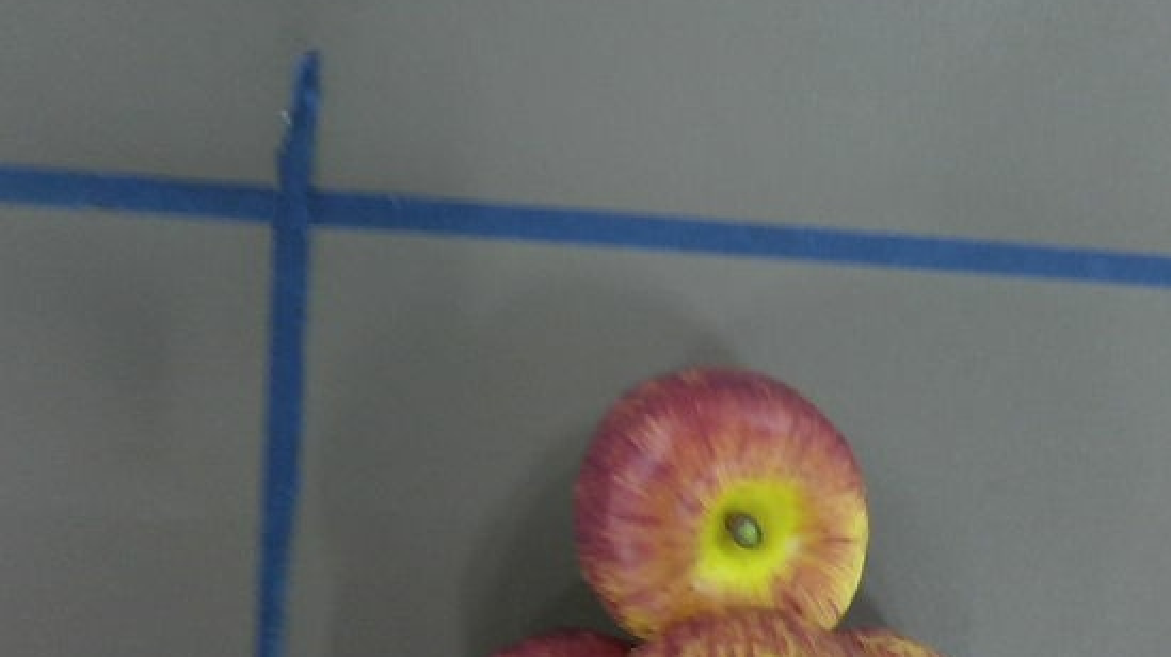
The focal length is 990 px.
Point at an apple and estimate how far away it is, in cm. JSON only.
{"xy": [717, 489], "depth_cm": 22.3}
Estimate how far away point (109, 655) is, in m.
0.25
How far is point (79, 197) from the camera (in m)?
0.25
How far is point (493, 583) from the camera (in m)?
0.27
